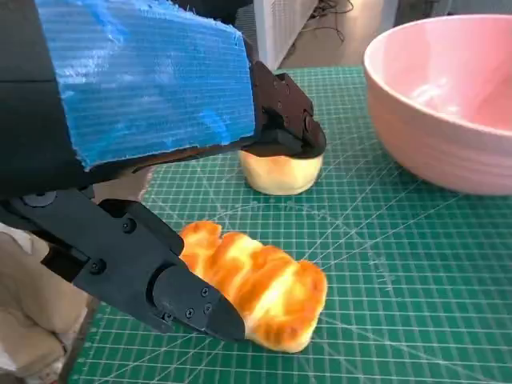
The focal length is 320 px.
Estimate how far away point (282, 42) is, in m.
1.787
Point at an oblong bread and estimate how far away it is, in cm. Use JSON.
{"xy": [256, 283], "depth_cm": 18.2}
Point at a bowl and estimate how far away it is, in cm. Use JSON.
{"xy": [448, 104], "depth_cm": 33.4}
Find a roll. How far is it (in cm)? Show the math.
Location: (280, 170)
Endpoints: (243, 172), (317, 175)
Size in pixels = √((317 - 243)² + (175 - 172)²) = 74 px
Real size ≈ 6.7 cm
Depth = focal length · real size / size in pixels = 320 · 6.7 / 74 = 29.0 cm
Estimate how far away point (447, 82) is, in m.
0.328
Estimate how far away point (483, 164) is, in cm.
20.3
